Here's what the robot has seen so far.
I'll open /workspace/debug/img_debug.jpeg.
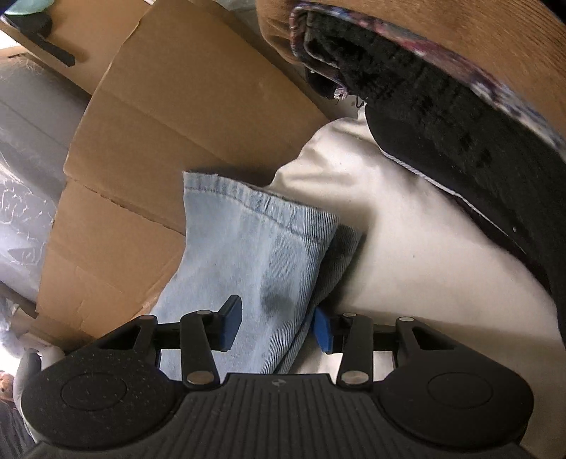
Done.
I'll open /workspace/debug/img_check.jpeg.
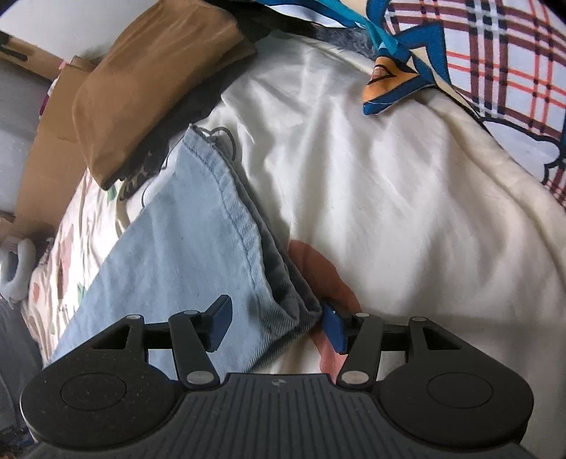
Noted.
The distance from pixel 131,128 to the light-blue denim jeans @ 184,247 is 16.5 cm.
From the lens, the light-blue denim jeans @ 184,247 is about 22.7 cm away.
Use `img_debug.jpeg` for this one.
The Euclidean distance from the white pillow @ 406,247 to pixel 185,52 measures 21.8 cm.
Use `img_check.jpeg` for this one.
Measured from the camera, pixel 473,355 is 5.5 cm away.
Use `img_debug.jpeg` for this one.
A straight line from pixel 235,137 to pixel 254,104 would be 3.9 cm long.
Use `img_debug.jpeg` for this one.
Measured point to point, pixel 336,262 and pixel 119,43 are 60.3 cm apart.
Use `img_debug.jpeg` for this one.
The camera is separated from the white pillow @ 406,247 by 12.0 cm.
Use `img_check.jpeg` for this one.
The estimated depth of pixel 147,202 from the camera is 28.7 cm.
